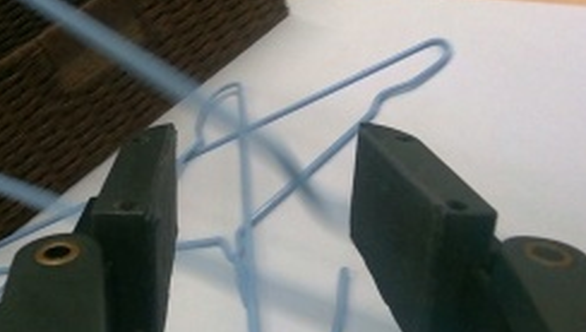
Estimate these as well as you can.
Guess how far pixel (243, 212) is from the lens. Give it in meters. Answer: 0.339 m
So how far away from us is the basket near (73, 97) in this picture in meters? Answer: 0.395 m
